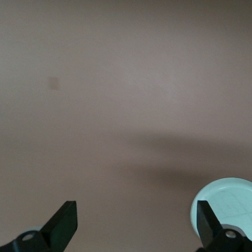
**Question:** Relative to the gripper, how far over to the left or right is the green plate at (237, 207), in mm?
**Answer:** right 196 millimetres

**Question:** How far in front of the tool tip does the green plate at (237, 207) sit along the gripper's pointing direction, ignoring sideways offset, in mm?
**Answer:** 254 millimetres

